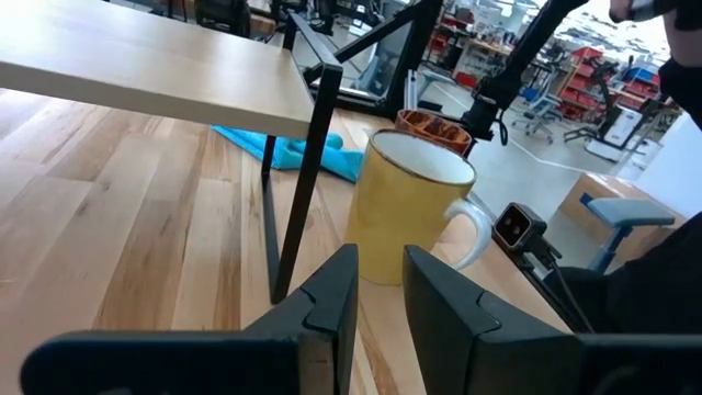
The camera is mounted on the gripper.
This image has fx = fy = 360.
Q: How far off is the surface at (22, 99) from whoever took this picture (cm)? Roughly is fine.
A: Looks like 41 cm.
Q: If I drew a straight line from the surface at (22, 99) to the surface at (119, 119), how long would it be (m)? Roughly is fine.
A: I'd say 0.10 m.
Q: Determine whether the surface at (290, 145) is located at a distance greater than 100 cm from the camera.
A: No.
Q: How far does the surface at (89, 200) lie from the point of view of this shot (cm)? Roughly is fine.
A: 31 cm from the camera.
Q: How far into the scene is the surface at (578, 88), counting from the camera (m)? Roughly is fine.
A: Depth: 3.86 m.
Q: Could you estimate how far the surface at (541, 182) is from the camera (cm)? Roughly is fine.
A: About 314 cm from the camera.
